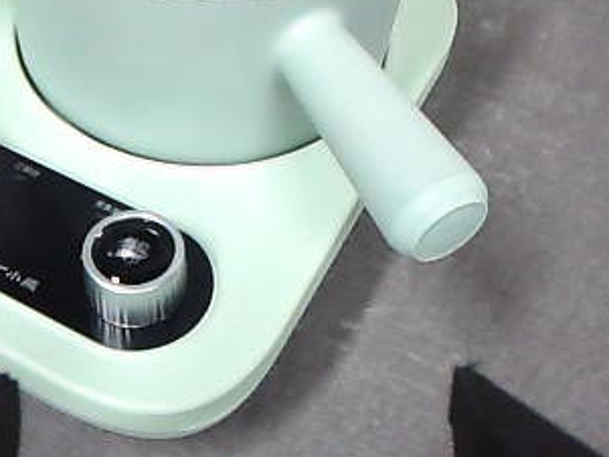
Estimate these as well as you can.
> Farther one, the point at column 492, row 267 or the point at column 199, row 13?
It's the point at column 492, row 267.
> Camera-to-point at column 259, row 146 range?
Approximately 13.1 inches.
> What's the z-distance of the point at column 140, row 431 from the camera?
Close to 11.3 inches.
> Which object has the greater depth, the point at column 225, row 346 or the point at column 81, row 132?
The point at column 81, row 132, it's more distant.
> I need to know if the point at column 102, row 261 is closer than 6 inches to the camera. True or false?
false
